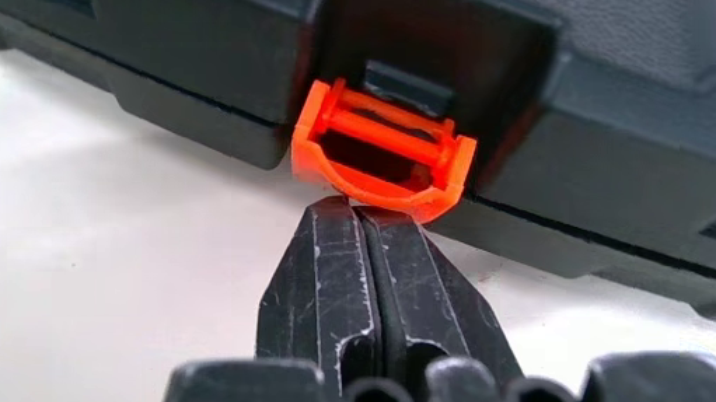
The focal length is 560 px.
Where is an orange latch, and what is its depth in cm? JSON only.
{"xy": [353, 135], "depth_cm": 8.3}
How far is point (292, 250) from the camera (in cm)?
7.7
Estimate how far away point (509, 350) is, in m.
0.062
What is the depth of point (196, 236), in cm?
11.8
